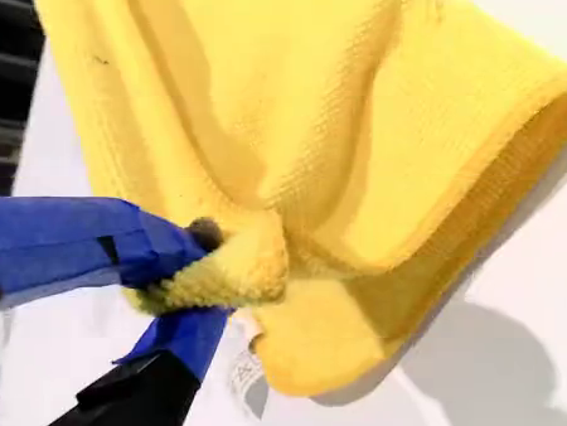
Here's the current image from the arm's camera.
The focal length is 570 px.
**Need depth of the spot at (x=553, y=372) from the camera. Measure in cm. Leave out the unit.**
15.2

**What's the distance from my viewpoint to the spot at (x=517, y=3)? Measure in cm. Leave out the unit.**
16.9

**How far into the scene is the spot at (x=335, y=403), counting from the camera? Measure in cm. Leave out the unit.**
22.3

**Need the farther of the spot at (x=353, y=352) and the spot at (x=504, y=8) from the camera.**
spot at (x=353, y=352)

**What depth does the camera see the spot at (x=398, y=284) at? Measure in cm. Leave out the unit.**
18.6

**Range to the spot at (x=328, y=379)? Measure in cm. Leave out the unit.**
20.9

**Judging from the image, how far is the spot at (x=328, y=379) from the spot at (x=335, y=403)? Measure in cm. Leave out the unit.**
2.0

